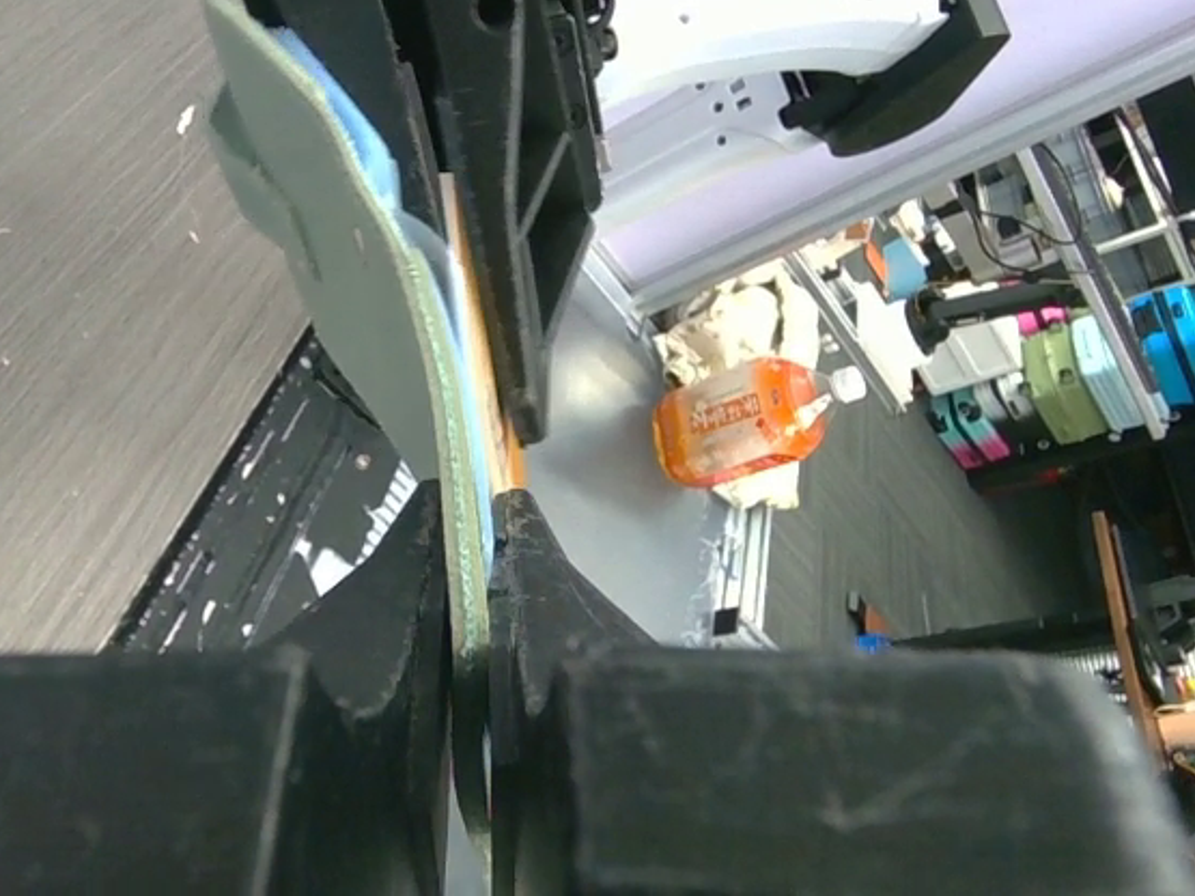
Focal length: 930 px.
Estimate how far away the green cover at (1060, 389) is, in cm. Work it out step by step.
Real size ≈ 57.4 cm
Edge pixels: (1039, 333), (1080, 439)
Size in the image = sqrt((1080 - 1039)^2 + (439 - 333)^2) = 114 px
Distance = focal length * real size / size in the image = 930 * 57.4 / 114 = 468.3 cm
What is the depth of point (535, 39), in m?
0.191
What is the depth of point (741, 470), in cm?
90.8
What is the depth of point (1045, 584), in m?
5.577
